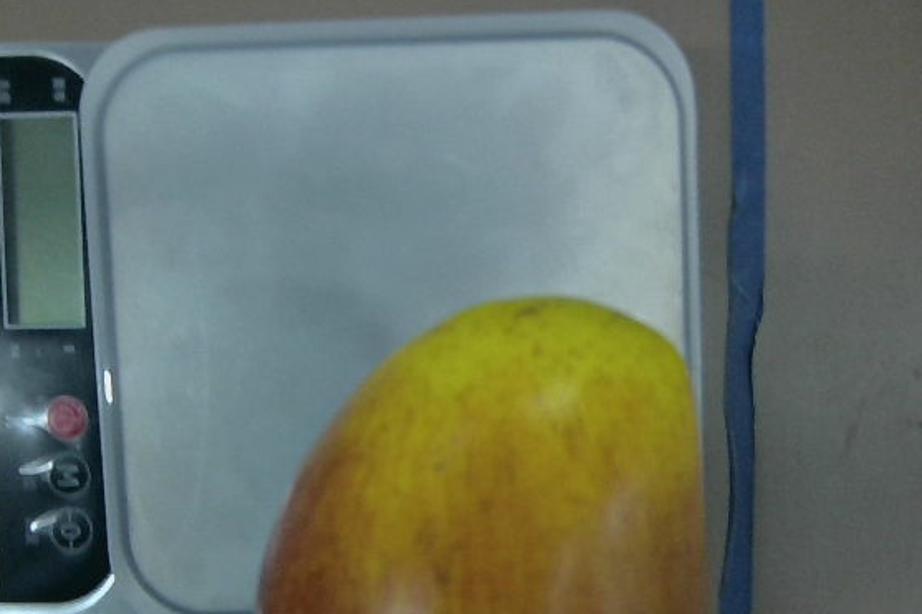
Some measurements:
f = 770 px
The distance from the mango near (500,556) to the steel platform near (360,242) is 4 inches.
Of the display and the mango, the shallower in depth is the mango.
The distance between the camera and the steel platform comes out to 7 inches.
